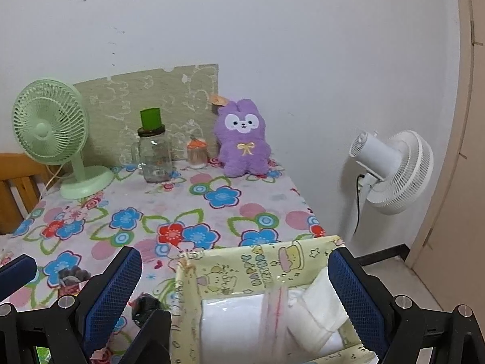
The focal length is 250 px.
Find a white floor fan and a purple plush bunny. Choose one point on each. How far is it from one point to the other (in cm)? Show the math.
White floor fan: at (397, 166), depth ≈ 64.5 cm
Purple plush bunny: at (239, 128), depth ≈ 63.8 cm
Gap in the image plane ≈ 50.0 cm
Depth gap = 64.5 − 63.8 = 0.7 cm
Straight-line distance = √(gap in the image plane² + depth gap²) = √(50.0² + 0.7²) = 50.0 cm
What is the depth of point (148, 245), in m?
0.424
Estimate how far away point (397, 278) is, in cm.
109.7
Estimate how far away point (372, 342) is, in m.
0.062
